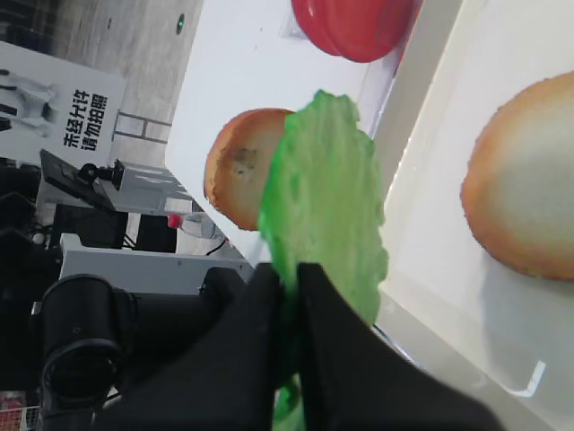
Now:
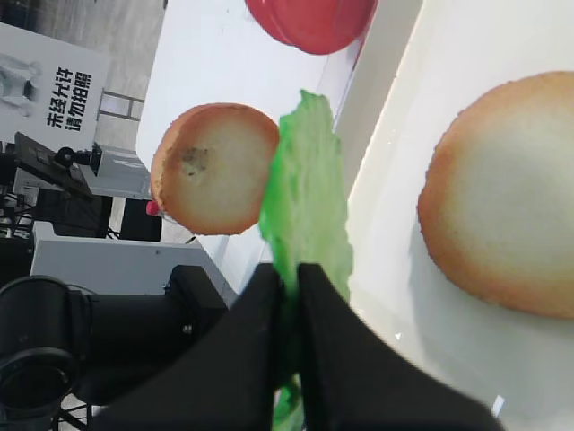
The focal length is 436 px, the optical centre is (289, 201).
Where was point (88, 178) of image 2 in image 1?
[109, 193]
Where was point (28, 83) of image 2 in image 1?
[46, 104]
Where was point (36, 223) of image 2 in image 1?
[63, 235]
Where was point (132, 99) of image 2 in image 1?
[146, 119]
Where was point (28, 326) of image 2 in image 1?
[79, 319]
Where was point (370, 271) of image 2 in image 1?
[411, 260]
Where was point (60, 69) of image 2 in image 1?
[77, 91]
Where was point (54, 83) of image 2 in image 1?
[71, 105]
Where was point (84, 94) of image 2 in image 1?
[100, 115]
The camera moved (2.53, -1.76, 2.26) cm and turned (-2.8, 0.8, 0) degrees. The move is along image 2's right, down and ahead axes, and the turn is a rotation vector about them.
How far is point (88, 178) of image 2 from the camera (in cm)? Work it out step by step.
Match in image 1: (109, 193)
Lens distortion: small
Without the rotation = (109, 193) rotated by (2.8, -0.8, 0) degrees = (101, 172)
Shift in x = 101 - 88 = 13 px
Pixels from centre = 101 - 289 = -188 px
Depth = (focal length * move right - pixels from centre * move ahead) / shift = (436 * 2.53 - (-188) * 2.26) / 13 = (1103.08 - (-424.88)) / 13 = 1527.96 / 13 = 117.5 cm
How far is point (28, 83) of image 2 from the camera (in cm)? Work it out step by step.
Match in image 1: (46, 104)
Lens distortion: small
Without the rotation = (46, 104) rotated by (2.8, -0.8, 0) degrees = (35, 80)
Shift in x = 35 - 28 = 7 px, too small to triangulate
Estimated depth ≈ 247.6 cm
